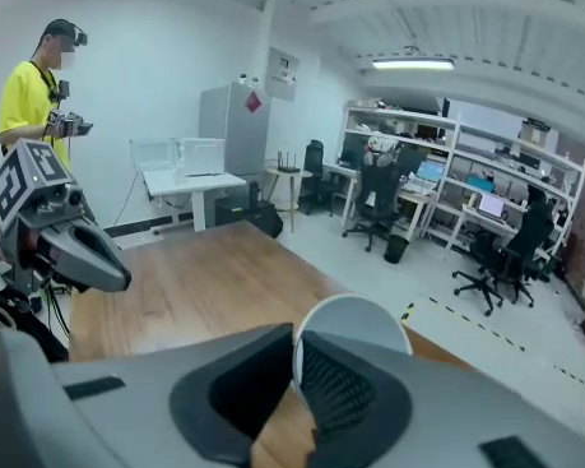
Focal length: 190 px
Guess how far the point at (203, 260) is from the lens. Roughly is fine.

The depth is 51 cm.

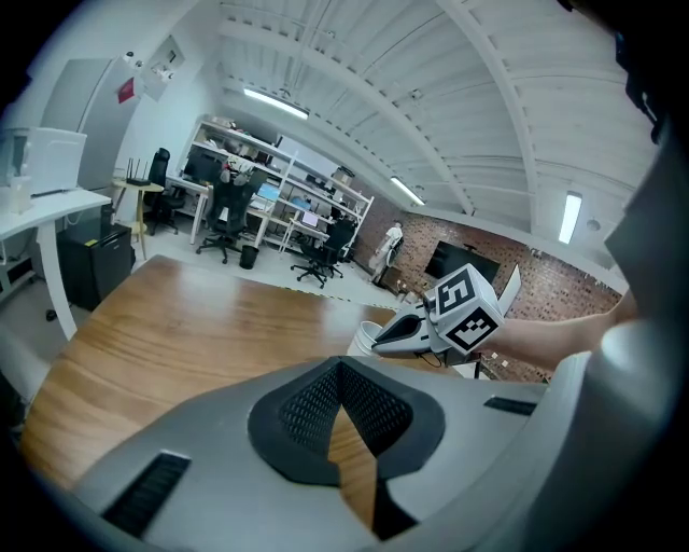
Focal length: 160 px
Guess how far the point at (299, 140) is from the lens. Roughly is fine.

The depth is 293 cm.

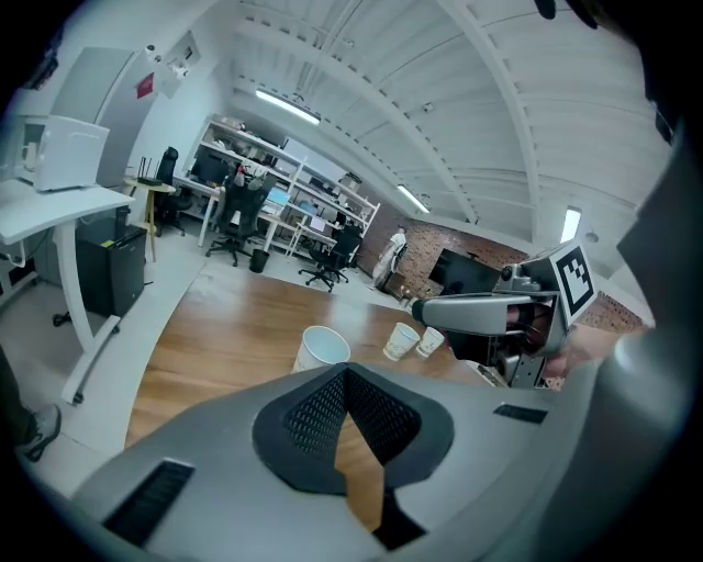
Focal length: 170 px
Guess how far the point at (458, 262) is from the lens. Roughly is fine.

The depth is 276 cm.

